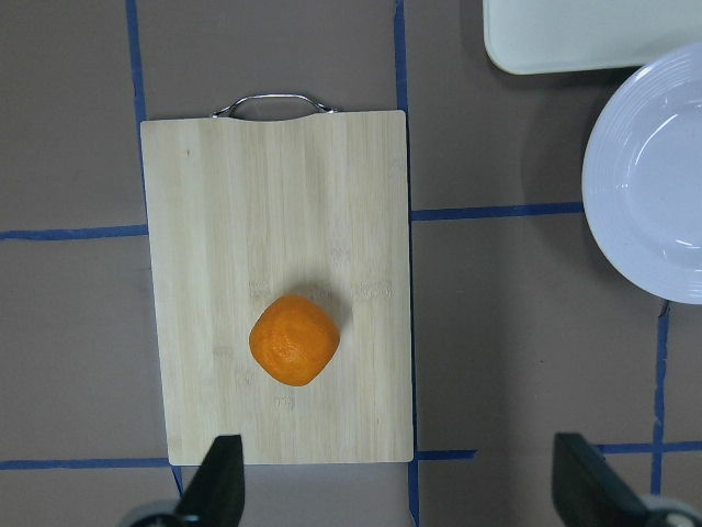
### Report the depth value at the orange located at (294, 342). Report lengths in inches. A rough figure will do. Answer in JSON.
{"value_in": 16}

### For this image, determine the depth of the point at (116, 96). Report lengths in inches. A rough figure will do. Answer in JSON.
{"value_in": 18}

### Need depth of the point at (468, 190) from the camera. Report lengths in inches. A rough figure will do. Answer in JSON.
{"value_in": 18}

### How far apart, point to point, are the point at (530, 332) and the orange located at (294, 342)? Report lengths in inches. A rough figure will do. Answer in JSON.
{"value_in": 9}

